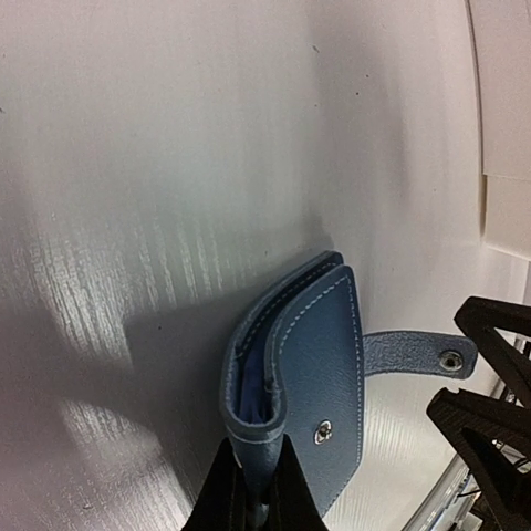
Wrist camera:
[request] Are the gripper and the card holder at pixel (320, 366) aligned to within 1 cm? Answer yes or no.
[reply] No
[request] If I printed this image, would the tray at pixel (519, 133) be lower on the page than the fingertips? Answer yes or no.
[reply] No.
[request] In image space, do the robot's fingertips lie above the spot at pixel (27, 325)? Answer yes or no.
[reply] No.
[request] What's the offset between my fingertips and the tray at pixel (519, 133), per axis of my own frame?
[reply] Head 18.2 cm right, 7.8 cm up and 16.1 cm forward.
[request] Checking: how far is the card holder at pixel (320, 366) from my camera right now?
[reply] 10.8 cm or so.
